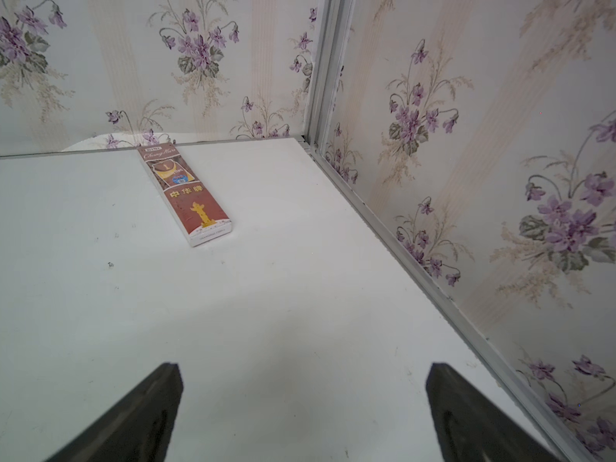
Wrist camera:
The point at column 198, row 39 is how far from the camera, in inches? 16.0 inches
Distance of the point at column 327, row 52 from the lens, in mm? 493 millimeters
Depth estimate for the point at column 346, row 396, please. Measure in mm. 213 millimeters
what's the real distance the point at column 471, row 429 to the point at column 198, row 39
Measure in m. 0.524 meters
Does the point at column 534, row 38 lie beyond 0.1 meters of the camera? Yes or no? yes
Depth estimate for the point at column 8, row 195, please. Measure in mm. 288 millimeters
